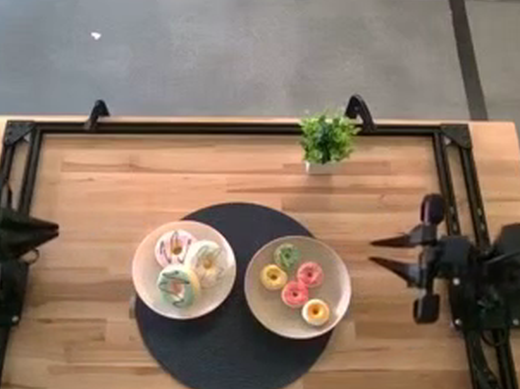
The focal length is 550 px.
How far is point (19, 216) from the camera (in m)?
0.785
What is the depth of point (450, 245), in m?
0.737
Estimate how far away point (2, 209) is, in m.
0.803
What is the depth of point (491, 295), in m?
0.913
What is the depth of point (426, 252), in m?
0.810
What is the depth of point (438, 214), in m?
0.794
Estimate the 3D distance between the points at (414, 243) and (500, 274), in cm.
12.5
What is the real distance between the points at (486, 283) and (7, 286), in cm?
68.5
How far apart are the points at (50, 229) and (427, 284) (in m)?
0.552
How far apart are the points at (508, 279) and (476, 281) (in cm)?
4.3
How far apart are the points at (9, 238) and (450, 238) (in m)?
0.601
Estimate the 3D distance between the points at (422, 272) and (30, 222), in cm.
57.0
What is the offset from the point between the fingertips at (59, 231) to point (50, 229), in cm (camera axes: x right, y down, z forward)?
-1.3, -0.2, 0.0
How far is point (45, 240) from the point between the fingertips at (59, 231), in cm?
2.3
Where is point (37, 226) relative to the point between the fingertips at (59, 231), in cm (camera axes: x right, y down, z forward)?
-3.0, -0.8, -0.8
